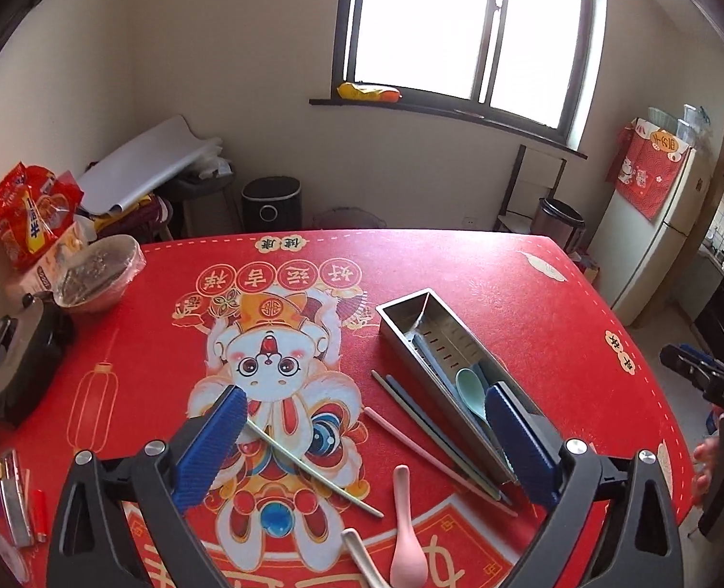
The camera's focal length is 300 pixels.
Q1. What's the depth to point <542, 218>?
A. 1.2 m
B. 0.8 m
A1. A

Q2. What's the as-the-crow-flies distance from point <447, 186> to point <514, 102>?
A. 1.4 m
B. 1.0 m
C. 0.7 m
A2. C

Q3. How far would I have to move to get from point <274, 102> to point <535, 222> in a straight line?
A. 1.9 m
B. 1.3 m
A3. B

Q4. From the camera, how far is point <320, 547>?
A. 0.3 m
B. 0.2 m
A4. B

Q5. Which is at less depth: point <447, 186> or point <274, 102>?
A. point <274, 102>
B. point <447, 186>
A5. A

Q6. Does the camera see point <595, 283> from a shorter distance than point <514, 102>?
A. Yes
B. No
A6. B

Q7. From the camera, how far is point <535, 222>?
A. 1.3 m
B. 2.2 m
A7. A

